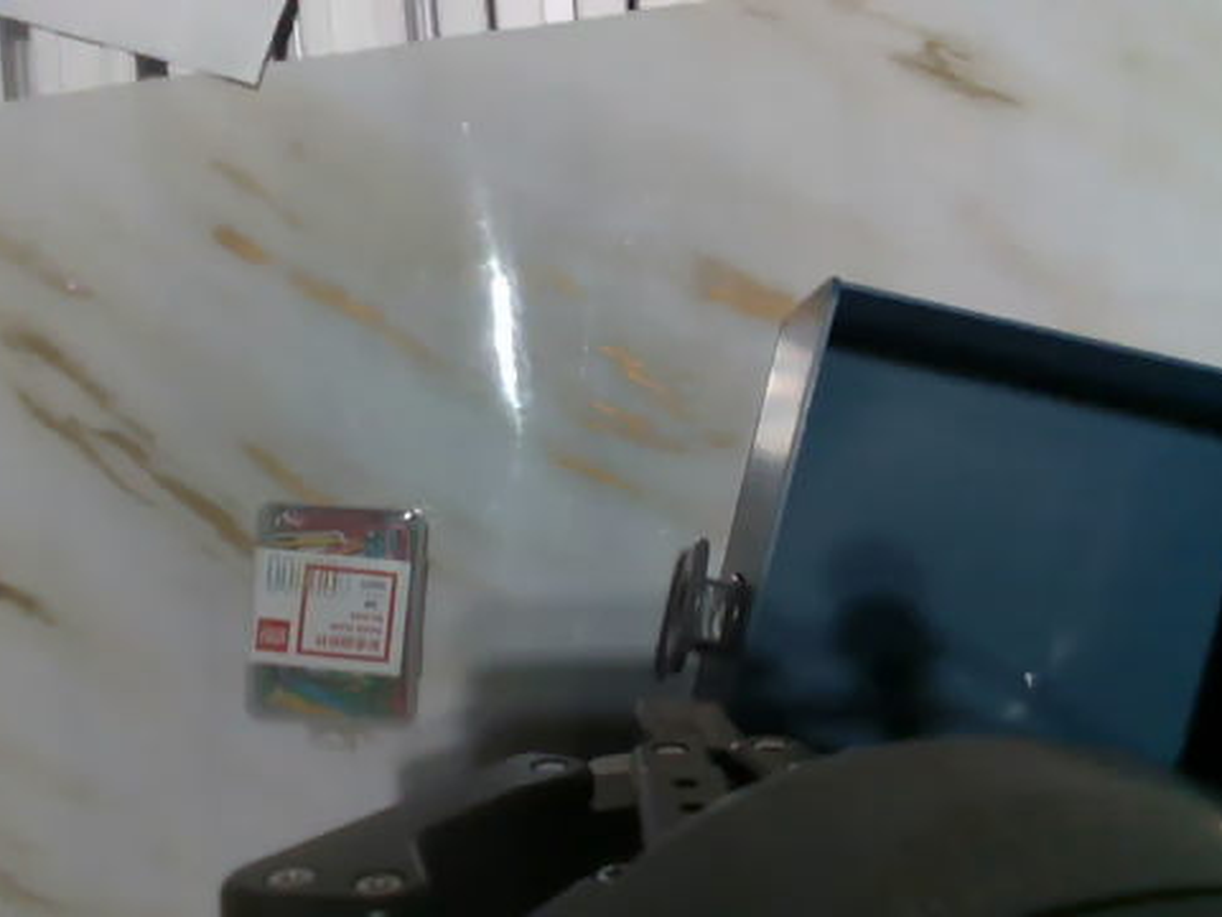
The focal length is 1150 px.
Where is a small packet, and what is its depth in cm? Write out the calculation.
Pixel: (339, 599)
Edges: (332, 720), (343, 507)
Apparent span = sqrt((343 - 332)**2 + (720 - 507)**2) = 213 px
Actual span ~ 7.2 cm
Depth = focal length * actual span / apparent span = 1150 * 7.2 / 213 = 38.9 cm
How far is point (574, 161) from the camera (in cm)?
38.2
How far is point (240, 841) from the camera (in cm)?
38.8
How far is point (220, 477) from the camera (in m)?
0.385
